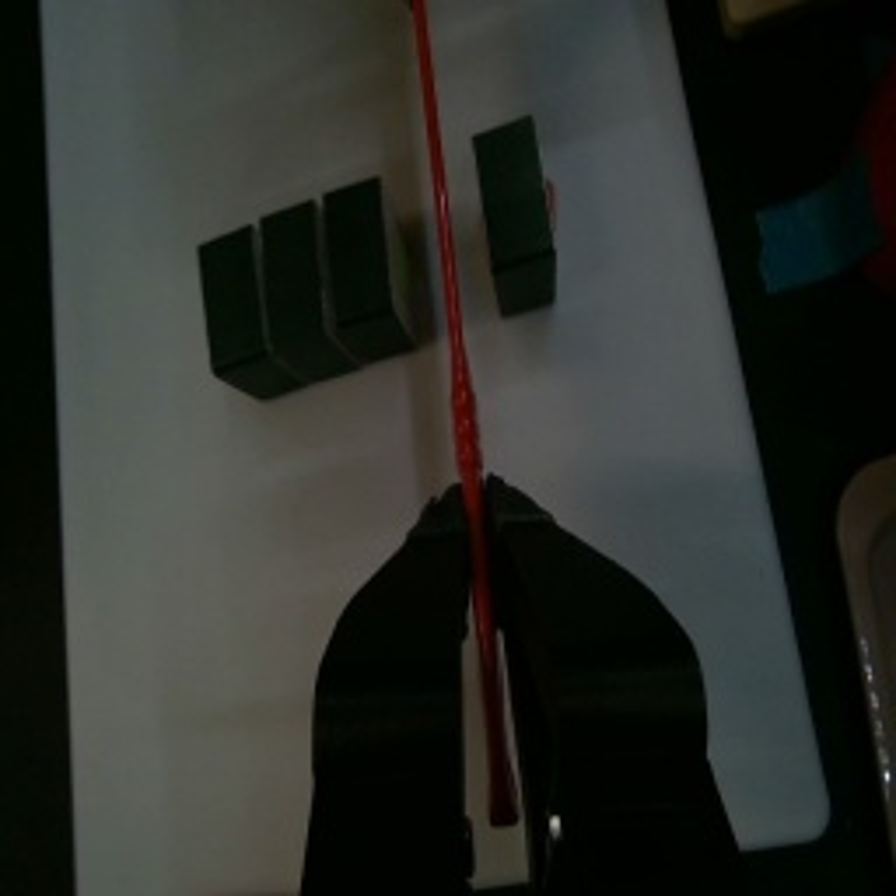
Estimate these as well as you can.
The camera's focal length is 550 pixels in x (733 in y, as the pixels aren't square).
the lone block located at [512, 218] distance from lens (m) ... 0.167
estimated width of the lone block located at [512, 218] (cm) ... 1.8
